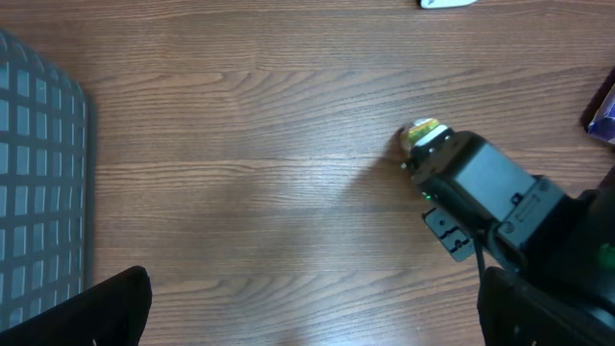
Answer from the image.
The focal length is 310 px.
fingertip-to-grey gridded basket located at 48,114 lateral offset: Left: 276 mm
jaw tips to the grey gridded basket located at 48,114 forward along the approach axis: 251 mm
